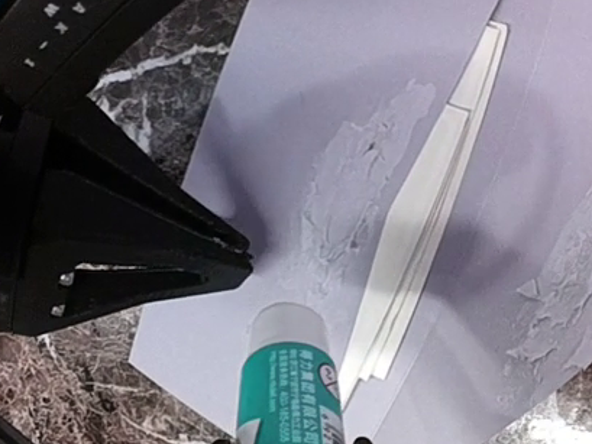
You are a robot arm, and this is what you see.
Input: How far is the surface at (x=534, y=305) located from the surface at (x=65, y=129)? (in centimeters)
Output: roughly 14.9 centimeters
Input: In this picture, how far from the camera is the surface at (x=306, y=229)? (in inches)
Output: Close to 6.9 inches.
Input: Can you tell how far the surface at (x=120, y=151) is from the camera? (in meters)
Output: Roughly 0.134 meters from the viewpoint.
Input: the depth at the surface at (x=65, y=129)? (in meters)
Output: Its depth is about 0.121 meters.
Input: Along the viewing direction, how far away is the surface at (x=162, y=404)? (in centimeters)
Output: Close to 20.9 centimeters.
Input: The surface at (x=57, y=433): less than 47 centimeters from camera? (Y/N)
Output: Y
